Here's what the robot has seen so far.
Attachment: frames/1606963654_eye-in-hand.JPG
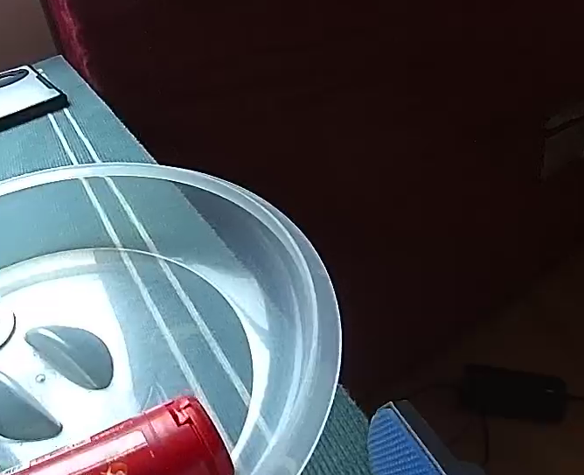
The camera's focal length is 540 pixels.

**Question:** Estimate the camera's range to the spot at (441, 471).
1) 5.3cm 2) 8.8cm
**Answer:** 2) 8.8cm

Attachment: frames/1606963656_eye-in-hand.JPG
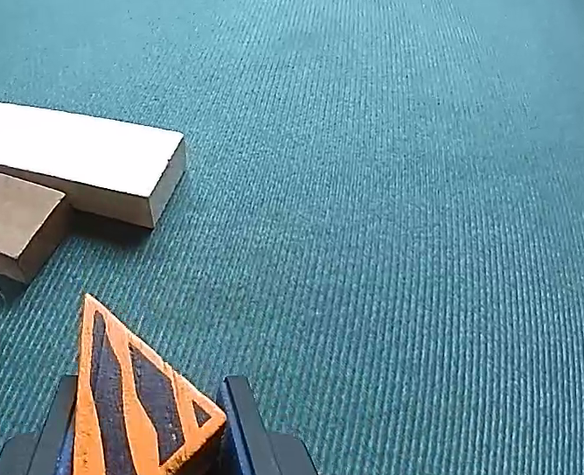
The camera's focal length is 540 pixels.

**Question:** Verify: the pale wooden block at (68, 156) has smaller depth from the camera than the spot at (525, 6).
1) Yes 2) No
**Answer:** 1) Yes

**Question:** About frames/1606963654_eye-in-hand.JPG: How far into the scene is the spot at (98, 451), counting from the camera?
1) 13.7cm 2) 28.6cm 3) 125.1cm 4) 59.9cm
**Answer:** 1) 13.7cm

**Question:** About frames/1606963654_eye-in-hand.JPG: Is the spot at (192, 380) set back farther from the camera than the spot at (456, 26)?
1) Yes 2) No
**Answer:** 2) No

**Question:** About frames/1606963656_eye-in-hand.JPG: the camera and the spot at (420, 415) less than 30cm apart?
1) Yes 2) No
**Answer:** 1) Yes

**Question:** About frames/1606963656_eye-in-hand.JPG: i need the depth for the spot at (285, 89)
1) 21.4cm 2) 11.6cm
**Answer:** 1) 21.4cm

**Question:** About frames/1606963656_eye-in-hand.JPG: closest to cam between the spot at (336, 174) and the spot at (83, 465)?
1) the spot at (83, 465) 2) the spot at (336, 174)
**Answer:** 1) the spot at (83, 465)

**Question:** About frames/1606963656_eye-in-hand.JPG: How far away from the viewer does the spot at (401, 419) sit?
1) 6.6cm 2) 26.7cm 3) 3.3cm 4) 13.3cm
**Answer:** 4) 13.3cm

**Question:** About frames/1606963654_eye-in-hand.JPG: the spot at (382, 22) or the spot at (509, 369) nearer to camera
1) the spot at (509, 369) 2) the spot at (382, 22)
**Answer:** 2) the spot at (382, 22)

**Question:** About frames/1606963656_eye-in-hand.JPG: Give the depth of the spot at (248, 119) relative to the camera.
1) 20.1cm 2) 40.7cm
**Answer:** 1) 20.1cm

